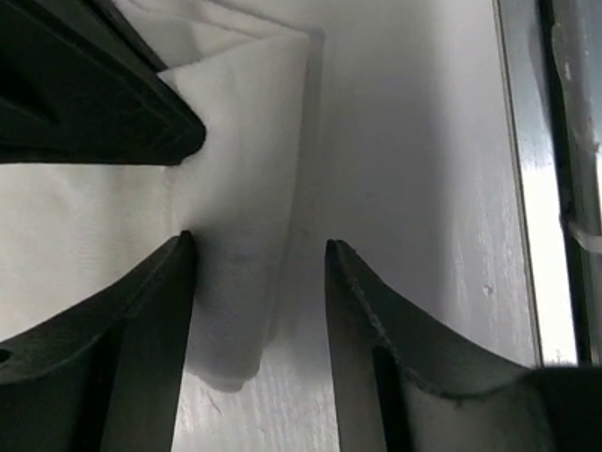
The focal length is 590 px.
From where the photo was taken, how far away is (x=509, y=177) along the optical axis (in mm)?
142

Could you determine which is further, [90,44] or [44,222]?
[44,222]

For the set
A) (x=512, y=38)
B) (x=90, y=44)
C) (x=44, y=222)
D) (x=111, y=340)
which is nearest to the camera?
(x=111, y=340)

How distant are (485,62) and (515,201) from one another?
3.4 centimetres

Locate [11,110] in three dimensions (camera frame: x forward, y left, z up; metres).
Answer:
(0.120, 0.061, 0.024)

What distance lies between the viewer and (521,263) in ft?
0.473

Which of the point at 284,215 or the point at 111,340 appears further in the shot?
the point at 284,215

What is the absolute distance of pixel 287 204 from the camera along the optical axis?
0.155m

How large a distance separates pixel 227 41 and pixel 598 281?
0.355 ft

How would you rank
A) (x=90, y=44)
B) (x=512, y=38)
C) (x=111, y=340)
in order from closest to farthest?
(x=111, y=340), (x=90, y=44), (x=512, y=38)

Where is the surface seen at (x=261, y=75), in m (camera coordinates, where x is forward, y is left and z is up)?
(0.146, 0.010, 0.038)

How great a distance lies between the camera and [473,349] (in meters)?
0.084

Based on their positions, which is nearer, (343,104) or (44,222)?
(343,104)

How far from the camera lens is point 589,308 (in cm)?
14.3

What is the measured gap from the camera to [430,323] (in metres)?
0.094

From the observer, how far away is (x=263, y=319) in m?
0.161

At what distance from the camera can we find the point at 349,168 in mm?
151

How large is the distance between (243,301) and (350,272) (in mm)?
51

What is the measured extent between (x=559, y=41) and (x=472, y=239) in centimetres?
5.1

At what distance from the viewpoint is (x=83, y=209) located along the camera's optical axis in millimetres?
172

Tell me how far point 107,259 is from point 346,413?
0.318 feet

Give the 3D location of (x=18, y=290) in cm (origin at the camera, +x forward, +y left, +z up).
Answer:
(18.2, 8.8, -2.0)
